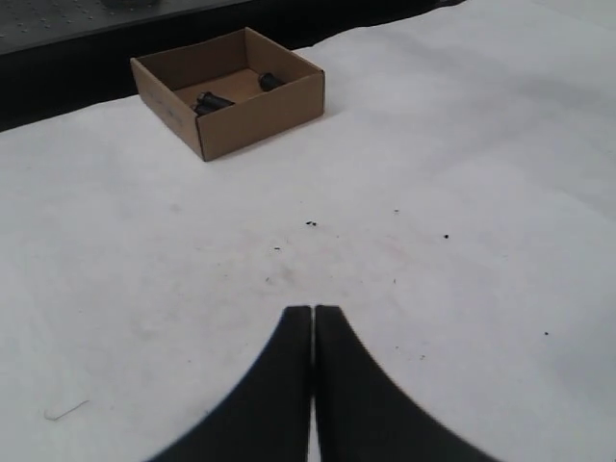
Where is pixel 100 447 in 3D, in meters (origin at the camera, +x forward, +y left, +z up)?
(0.257, 0.111, -0.127)

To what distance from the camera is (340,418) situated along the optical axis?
7.1 centimetres

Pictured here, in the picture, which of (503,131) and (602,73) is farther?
(602,73)

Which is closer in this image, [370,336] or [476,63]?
[370,336]

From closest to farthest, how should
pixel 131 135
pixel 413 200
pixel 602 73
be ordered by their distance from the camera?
1. pixel 413 200
2. pixel 131 135
3. pixel 602 73

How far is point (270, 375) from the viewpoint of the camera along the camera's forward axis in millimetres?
83

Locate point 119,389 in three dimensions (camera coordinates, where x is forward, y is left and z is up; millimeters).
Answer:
(281, 111, -105)

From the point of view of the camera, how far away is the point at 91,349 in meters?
0.30

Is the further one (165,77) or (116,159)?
(165,77)

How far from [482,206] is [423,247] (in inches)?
2.99

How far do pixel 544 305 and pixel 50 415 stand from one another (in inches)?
12.31

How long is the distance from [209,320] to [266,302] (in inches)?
1.55

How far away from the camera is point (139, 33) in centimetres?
57.0

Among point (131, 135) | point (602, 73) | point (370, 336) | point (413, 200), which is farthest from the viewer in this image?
point (602, 73)

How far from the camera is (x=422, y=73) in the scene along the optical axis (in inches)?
22.97

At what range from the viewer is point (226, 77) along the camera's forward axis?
1.896 ft

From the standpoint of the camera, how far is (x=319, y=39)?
0.73 metres

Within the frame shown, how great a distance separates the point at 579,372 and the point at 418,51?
0.46 metres

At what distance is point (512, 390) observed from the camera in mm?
278

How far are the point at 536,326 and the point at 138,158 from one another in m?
0.36

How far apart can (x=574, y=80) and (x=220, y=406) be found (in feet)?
2.02

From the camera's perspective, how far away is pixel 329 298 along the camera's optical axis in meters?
0.33

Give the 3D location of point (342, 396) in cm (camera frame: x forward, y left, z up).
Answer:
(7.7, -0.5, -3.0)
